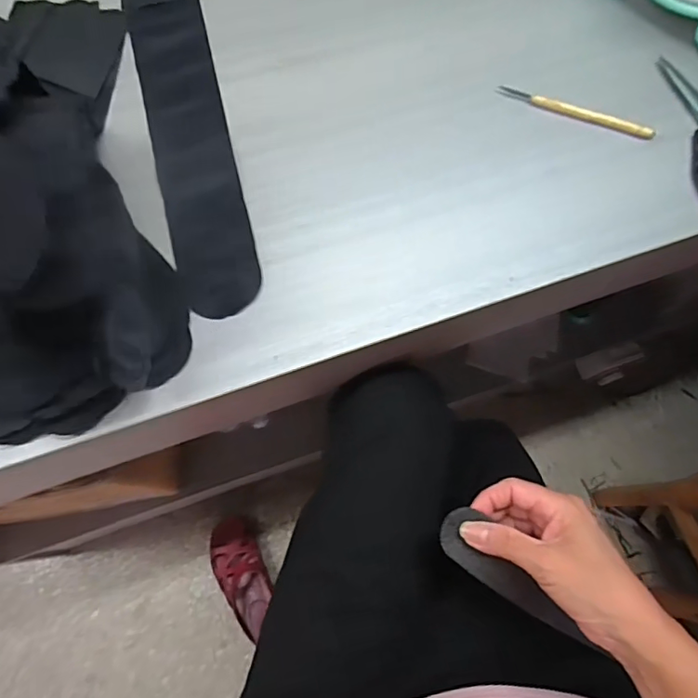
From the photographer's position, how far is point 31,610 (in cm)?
103.8

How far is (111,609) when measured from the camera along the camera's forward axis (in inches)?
40.54

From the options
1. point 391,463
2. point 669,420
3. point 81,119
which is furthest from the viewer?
point 669,420

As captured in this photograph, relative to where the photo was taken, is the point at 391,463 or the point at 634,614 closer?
the point at 634,614

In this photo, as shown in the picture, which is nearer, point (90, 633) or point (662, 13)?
point (662, 13)

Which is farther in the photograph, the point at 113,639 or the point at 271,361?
the point at 113,639

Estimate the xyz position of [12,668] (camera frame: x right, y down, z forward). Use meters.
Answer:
(-0.628, 0.596, 1.015)

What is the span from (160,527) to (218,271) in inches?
31.44

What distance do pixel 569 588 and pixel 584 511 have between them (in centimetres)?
5.4

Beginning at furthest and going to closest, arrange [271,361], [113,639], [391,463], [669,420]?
[669,420] → [113,639] → [391,463] → [271,361]

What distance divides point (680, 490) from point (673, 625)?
23.12 inches

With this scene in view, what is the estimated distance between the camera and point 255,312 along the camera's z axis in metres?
0.434

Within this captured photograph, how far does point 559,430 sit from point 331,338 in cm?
85.0

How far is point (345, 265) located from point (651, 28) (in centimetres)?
38.4

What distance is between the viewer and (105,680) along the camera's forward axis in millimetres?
982

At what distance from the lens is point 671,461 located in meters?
1.118

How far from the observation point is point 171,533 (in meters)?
1.063

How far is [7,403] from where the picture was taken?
0.384 m

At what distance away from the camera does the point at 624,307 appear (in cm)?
93.3

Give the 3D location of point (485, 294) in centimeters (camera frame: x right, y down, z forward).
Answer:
(11.2, -4.5, 44.2)

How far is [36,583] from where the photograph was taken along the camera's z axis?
1047mm

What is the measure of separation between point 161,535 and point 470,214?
90.5 cm

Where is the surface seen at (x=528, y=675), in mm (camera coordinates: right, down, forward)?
(145, 263, 438)
